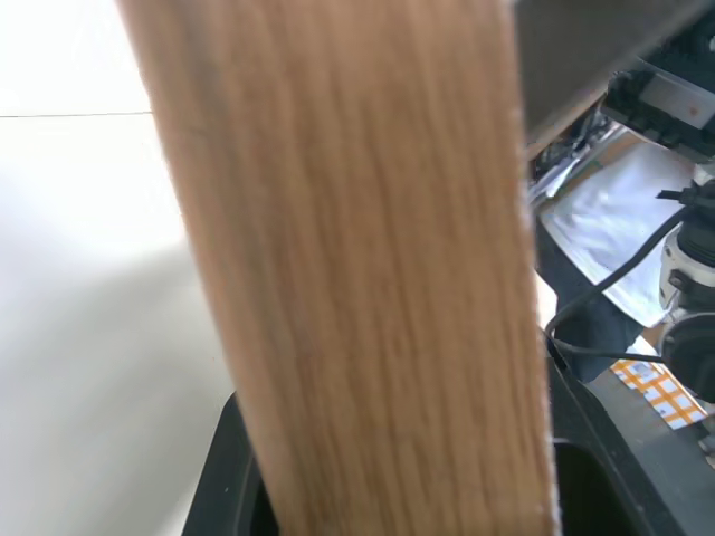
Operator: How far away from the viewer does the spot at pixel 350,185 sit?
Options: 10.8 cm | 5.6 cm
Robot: 5.6 cm
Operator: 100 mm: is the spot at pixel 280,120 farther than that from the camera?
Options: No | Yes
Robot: No
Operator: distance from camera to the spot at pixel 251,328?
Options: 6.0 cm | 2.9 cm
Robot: 6.0 cm
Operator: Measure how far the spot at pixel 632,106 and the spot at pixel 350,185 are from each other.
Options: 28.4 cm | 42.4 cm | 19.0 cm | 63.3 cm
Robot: 19.0 cm
